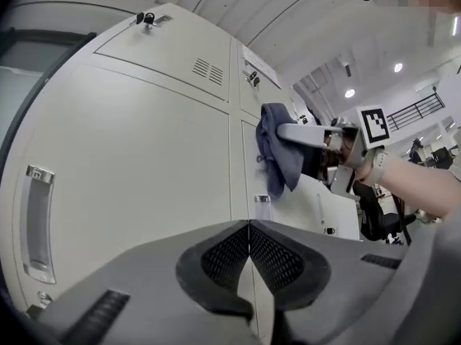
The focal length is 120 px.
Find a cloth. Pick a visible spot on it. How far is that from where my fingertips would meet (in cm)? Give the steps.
Where the fingertips would meet: pixel (256, 213), depth: about 11.0 cm
Cloth: pixel (283, 156), depth: about 20.1 cm
Forward = object depth - fingertip depth = 20.1 - 11.0 = 9.1 cm
Right of the fingertips: about 5.1 cm
Down from the fingertips: about -5.2 cm
Total distance = sqrt(forward^2 + right^2 + down^2) = sqrt(9.1^2 + 5.1^2 + (-5.2)^2) = 11.7 cm
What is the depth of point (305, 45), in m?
1.168
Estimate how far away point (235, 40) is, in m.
0.421
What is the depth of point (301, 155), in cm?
19.9
